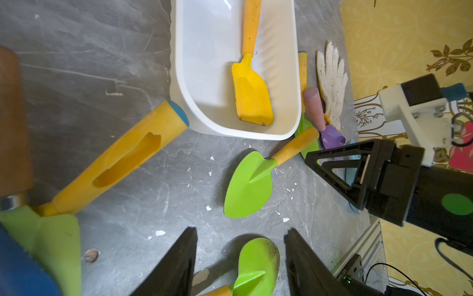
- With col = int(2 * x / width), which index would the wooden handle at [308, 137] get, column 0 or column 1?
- Column 1.
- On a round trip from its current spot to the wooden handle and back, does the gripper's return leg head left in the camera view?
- Yes.
